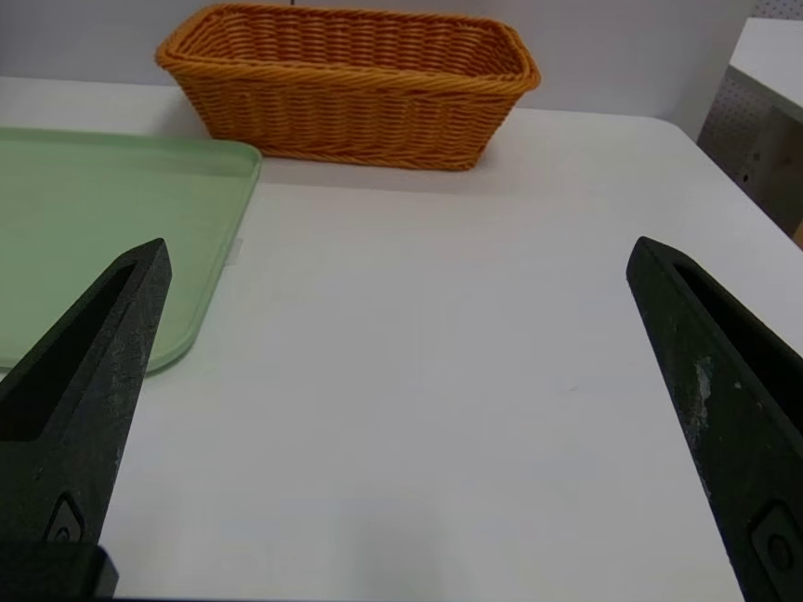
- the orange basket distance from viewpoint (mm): 431
